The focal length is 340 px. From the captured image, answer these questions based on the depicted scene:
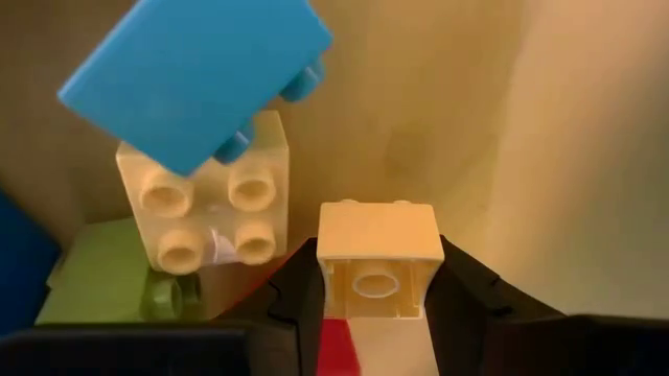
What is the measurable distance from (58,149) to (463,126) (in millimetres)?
106

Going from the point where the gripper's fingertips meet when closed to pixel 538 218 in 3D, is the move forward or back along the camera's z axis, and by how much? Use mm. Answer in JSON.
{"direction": "forward", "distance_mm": 34}

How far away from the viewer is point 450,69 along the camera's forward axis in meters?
0.091

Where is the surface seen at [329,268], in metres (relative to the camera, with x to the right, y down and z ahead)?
(-0.002, 0.020, 0.087)

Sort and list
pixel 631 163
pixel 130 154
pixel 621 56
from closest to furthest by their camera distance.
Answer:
pixel 130 154, pixel 621 56, pixel 631 163

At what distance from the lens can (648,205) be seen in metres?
0.161

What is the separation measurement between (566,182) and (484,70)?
7.1 cm

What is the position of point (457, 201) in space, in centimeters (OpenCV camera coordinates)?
(4.3, 0.4, 12.2)

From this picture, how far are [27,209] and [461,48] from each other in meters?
0.117

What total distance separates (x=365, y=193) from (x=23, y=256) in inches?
3.54

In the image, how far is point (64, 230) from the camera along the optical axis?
0.089m

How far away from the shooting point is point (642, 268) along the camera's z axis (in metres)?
0.199

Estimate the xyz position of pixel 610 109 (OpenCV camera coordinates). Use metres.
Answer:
(0.095, -0.029, 0.116)

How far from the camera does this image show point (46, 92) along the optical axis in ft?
0.228

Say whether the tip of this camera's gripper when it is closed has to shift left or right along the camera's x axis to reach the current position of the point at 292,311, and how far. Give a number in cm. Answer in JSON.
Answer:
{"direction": "left", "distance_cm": 1.9}

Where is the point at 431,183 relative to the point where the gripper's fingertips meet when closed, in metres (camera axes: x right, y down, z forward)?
(0.021, -0.022, 0.004)

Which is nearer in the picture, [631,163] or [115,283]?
[115,283]

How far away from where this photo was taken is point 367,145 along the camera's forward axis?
0.322 ft

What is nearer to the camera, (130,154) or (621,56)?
(130,154)

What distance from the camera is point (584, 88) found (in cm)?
10.8

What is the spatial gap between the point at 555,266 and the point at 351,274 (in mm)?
136

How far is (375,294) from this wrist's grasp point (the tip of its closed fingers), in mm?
19

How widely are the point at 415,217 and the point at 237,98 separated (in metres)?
0.059

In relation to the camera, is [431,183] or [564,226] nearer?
[431,183]

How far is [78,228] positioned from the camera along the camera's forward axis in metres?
0.089

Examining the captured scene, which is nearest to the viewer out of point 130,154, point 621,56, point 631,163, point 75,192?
point 130,154

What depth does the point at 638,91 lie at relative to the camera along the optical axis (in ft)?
0.376
